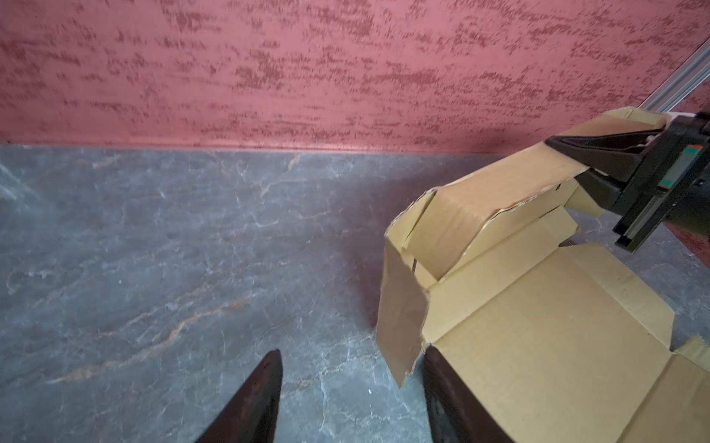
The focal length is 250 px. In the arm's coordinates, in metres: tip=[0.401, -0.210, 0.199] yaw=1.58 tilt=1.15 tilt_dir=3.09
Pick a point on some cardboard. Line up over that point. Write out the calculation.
Cardboard: at (538, 325)
Where the gripper would land: (323, 405)
Gap right in the image ≈ 0.264 m
Gap up in the image ≈ 0.080 m
Image right, in the arm's axes = (cos(yaw), sin(yaw)) = (cos(1.58), sin(1.58)) = (-0.009, 1.000)
Image up, in the arm's axes = (-sin(yaw), cos(yaw)) = (-1.000, -0.009)
Move = gap right * image right + gap up * image up = 0.264 * (-0.009, 1.000) + 0.080 * (-1.000, -0.009) = (-0.082, 0.263) m
New position = tip + move = (0.401, -0.210) + (-0.082, 0.263) = (0.319, 0.053) m
Length of the move = sqrt((-0.082)^2 + 0.263^2) = 0.275 m
Already lined up (within 0.02 m)? 0.275 >= 0.02, so no
